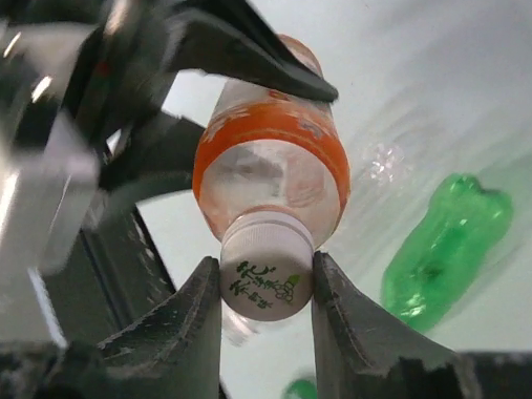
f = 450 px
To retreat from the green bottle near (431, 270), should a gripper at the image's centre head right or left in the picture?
Left.

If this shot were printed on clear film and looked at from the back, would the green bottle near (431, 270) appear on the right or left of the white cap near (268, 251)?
Left.

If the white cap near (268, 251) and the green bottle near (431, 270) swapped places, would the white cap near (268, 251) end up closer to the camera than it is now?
No.

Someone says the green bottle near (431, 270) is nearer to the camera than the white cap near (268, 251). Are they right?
No.

